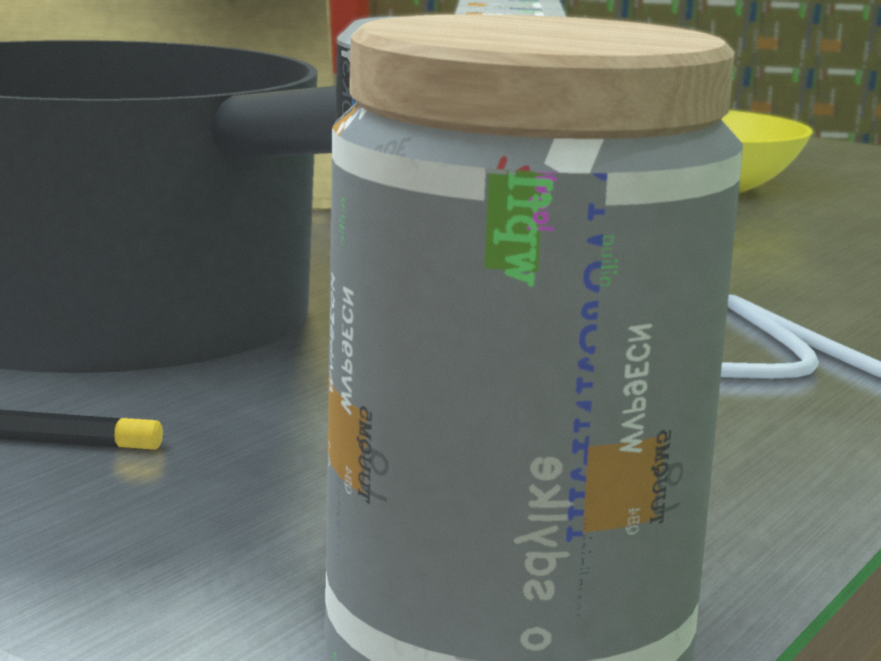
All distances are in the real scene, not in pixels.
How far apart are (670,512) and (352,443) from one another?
65mm

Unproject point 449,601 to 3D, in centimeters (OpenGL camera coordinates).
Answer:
(0.2, -5.3, -29.4)

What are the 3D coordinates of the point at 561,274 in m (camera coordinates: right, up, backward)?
(0.022, 0.010, -0.271)

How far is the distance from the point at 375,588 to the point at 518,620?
3.1 cm

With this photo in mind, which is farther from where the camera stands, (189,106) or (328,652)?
(189,106)

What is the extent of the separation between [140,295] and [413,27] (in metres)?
0.24

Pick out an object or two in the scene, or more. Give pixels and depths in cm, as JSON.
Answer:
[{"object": "pot", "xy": [153, 201], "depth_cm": 51.0}]

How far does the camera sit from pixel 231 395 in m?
0.51

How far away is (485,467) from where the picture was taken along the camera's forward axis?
0.930 ft

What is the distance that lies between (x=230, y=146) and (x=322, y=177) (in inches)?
9.91

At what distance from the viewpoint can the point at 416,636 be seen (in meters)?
0.30

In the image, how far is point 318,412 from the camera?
0.49m

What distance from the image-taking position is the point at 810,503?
436 millimetres

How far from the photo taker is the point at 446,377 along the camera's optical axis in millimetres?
281

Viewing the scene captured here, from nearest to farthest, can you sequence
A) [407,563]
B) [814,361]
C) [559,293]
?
[559,293] < [407,563] < [814,361]

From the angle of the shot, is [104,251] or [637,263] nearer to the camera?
[637,263]

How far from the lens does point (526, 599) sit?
0.29 meters

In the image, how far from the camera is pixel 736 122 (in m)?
0.92
